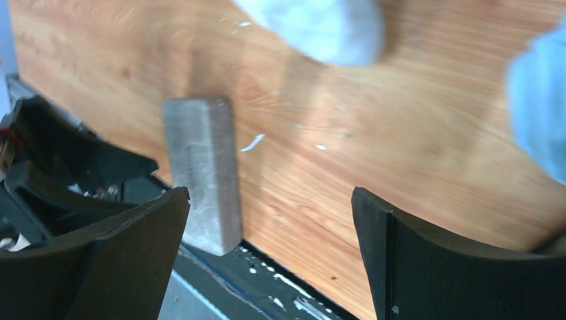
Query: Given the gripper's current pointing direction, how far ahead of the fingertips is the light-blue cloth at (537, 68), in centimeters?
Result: 5.4 centimeters in the pointing direction.
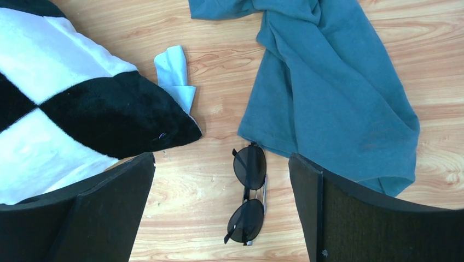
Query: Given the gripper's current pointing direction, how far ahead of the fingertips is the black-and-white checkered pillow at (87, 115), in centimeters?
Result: 10.8 centimeters in the pointing direction.
